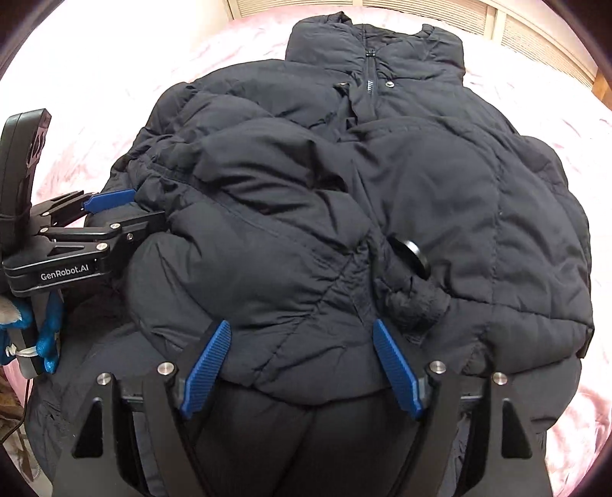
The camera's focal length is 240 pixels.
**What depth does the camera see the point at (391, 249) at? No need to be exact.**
Looks like 11 cm.

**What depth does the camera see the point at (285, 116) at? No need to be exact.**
Looks like 20 cm.

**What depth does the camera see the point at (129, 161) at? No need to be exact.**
Looks like 20 cm.

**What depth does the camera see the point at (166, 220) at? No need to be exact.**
Looks like 15 cm.

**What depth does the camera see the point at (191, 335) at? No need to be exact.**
Looks like 11 cm.

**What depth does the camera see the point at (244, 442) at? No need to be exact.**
Looks like 8 cm.

